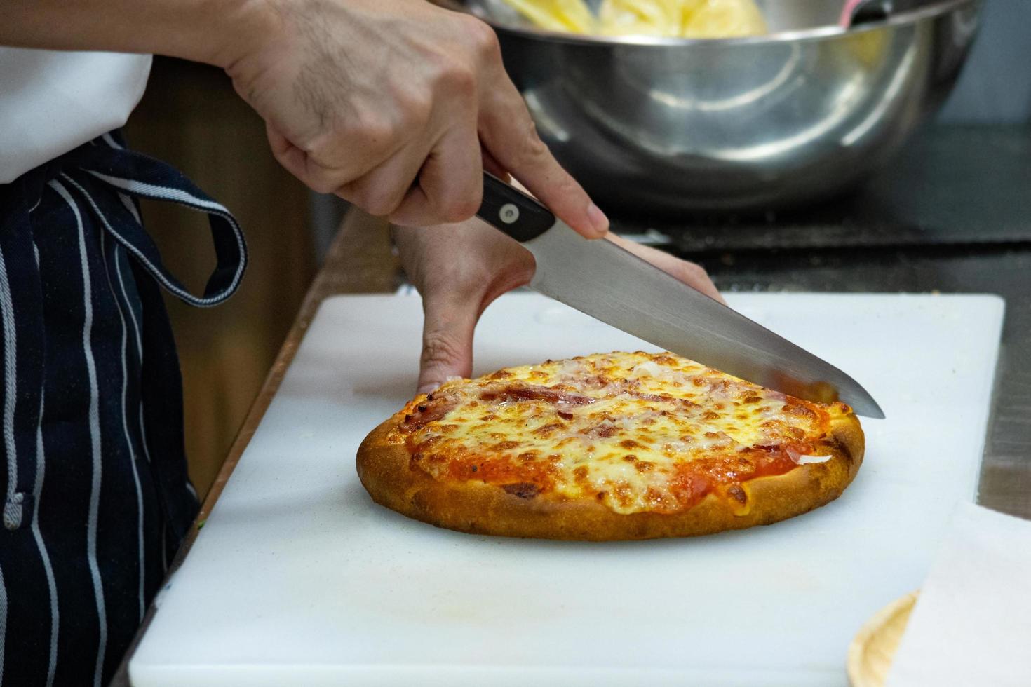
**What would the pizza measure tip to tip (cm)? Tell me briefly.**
It's about 21.7cm long.

